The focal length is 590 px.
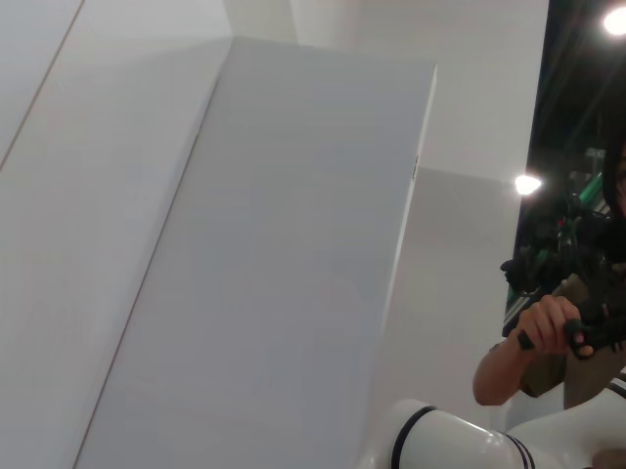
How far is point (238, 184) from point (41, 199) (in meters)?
0.384

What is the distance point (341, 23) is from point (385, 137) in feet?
4.537

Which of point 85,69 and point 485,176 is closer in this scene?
point 85,69

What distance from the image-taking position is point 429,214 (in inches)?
83.82

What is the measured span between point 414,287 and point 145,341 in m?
1.260

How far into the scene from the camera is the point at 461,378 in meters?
1.893

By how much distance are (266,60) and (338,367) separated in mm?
596

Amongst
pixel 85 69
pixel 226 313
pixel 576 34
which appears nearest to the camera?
pixel 85 69

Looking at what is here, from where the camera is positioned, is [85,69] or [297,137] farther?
[297,137]

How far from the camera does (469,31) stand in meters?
2.415

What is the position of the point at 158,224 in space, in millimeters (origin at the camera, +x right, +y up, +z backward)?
(-245, 22, -992)

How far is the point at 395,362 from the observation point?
1.936 meters

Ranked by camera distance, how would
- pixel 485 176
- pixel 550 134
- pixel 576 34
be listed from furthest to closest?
pixel 550 134, pixel 576 34, pixel 485 176

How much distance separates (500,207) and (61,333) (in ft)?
5.510

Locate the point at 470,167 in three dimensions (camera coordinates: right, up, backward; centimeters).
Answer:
(60.0, 25.6, -218.3)

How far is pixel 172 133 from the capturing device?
983mm

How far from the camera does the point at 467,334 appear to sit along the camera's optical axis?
6.388ft

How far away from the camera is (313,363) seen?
0.896 metres

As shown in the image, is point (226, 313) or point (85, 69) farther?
point (226, 313)

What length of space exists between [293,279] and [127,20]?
0.446 m

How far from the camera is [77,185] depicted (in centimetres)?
75.9

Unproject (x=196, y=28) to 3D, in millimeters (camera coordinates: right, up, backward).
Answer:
(-185, 352, -1008)

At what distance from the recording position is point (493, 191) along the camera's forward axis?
84.10 inches
